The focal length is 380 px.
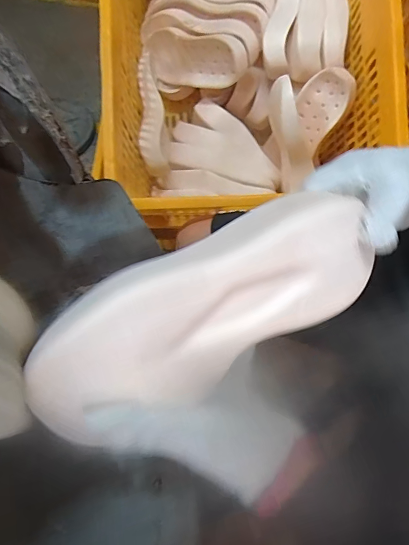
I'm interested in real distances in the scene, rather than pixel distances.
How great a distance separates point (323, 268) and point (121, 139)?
0.484 m

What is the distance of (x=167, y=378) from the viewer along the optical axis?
0.254 meters

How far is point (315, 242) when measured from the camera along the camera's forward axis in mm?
264

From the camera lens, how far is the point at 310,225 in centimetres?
26.2

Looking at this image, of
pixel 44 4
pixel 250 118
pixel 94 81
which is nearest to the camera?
pixel 250 118

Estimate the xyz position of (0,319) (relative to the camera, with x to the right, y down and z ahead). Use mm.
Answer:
(-120, 28, 223)

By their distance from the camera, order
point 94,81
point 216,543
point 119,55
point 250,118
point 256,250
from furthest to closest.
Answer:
point 94,81, point 250,118, point 119,55, point 216,543, point 256,250

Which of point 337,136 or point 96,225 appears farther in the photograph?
point 337,136

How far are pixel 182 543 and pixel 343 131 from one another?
2.617 ft

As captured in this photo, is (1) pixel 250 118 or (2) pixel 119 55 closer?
(2) pixel 119 55

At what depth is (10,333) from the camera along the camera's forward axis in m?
0.232

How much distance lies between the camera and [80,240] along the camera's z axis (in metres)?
0.576

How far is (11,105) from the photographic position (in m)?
0.388

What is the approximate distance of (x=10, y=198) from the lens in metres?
0.488

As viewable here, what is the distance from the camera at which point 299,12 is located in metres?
0.746

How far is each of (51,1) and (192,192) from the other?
208.9cm

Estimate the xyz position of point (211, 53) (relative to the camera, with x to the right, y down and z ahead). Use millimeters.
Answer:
(14, -452, 782)

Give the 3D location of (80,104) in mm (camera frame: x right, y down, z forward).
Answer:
(-520, -704, 1586)

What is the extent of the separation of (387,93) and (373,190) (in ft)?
1.303

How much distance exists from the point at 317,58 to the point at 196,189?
14.09 inches

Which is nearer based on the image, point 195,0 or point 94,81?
point 195,0

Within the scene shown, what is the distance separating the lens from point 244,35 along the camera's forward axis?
0.770 metres

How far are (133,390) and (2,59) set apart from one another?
1.027 feet
